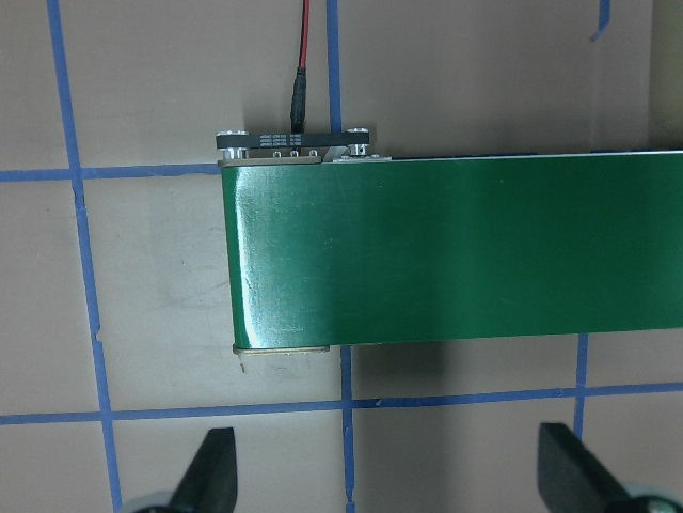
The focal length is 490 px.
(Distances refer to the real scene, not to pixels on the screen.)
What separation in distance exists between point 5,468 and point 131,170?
33.3 centimetres

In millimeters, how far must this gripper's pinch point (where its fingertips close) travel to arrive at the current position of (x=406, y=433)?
373

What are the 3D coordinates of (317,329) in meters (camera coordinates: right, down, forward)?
(-0.022, 0.059, 0.408)

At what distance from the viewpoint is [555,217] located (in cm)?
40.3

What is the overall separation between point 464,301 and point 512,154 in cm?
15.3

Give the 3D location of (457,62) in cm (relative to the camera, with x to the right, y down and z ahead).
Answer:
(10.2, -17.6, 44.5)

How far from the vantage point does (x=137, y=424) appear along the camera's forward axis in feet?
1.63

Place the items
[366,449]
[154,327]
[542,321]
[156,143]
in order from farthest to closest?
[366,449] → [154,327] → [156,143] → [542,321]

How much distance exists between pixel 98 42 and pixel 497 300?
40.8 centimetres

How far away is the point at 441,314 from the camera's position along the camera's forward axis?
412mm

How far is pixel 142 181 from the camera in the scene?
17.80 inches

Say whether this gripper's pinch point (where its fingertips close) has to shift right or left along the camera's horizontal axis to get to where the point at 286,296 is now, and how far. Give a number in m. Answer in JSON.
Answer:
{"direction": "left", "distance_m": 0.059}

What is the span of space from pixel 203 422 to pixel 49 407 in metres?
0.15

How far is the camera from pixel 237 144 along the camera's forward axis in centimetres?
38.5

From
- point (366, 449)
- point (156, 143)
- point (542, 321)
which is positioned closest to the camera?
point (542, 321)

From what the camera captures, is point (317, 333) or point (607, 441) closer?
point (317, 333)

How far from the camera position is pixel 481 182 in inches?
15.54

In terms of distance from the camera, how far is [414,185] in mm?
392

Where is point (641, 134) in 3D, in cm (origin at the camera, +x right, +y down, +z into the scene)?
(27.9, -11.7, 46.3)

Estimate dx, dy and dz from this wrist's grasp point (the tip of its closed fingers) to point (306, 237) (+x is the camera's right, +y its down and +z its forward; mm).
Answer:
(-42, -74, 235)

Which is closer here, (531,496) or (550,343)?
(550,343)

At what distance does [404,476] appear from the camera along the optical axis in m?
0.52

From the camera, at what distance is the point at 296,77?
0.44m

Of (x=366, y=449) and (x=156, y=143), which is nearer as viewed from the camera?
(x=156, y=143)

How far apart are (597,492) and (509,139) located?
0.40 m

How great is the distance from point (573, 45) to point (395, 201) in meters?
0.23

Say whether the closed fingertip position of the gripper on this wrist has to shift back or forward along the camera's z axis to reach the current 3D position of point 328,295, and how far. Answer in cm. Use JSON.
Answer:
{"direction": "forward", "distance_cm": 24.3}
